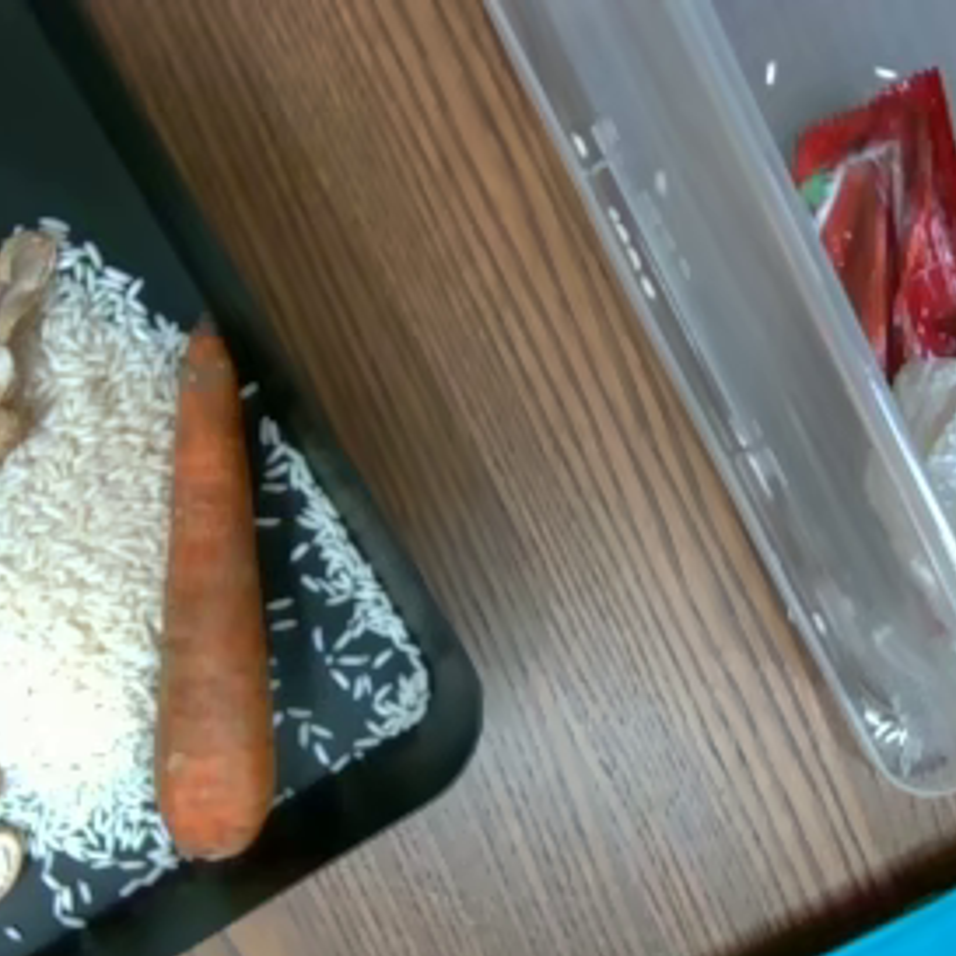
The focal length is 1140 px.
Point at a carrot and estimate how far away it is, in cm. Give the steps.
Pixel: (218, 747)
Opposite edges: (215, 334), (215, 856)
Size in pixels = 856 − 334 = 522 px
True size ≈ 12.6 cm
Depth = focal length × true size ÷ size in pixels = 1140 × 12.6 ÷ 522 = 27.5 cm
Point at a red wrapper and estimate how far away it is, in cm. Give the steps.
Pixel: (880, 173)
Opposite edges: (861, 105), (927, 356)
Size in pixels = √((927 − 861)² + (356 − 105)²) = 260 px
True size ≈ 6.7 cm
Depth = focal length × true size ÷ size in pixels = 1140 × 6.7 ÷ 260 = 29.4 cm
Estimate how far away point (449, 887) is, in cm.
31.5
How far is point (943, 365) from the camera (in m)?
0.29
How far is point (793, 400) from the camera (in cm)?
30.9
